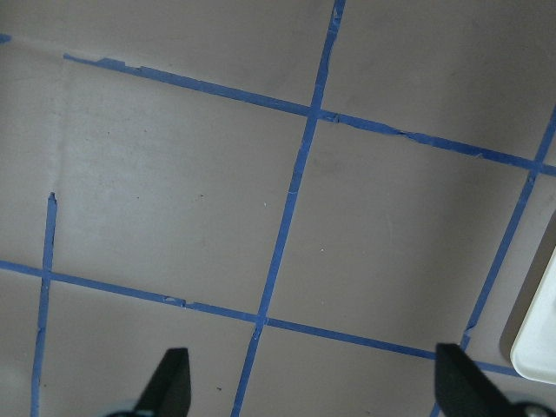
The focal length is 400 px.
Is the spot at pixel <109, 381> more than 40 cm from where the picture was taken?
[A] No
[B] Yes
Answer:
B
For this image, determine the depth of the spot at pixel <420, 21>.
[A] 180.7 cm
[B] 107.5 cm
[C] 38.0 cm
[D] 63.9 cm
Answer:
C
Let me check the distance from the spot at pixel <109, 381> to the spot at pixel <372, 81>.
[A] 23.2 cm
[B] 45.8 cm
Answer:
B
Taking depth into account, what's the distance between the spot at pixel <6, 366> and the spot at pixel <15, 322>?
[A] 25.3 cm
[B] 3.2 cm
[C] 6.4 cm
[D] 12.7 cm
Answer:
C
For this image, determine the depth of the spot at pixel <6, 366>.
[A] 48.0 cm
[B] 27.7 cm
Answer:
A
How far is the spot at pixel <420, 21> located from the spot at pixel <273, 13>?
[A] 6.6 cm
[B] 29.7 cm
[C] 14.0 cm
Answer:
C
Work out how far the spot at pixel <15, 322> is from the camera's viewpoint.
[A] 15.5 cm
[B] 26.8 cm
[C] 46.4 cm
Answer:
C
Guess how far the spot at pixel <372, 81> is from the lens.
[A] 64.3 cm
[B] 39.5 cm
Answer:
B
